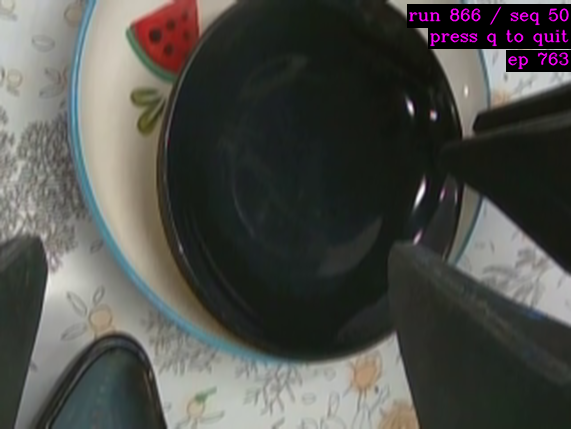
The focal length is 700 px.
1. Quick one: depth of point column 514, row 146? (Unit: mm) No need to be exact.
I'd say 279 millimetres.
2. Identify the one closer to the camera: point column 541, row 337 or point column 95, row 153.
Point column 541, row 337, I think.
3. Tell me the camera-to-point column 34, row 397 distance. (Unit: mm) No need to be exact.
Maybe 261 millimetres.
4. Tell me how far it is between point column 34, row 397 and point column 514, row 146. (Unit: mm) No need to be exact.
~208 millimetres
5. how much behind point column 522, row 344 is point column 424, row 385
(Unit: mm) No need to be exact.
Around 37 millimetres deeper.
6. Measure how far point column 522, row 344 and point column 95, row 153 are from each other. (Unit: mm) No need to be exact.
It comes to 182 millimetres.
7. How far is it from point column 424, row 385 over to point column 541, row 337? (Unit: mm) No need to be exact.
About 37 millimetres.
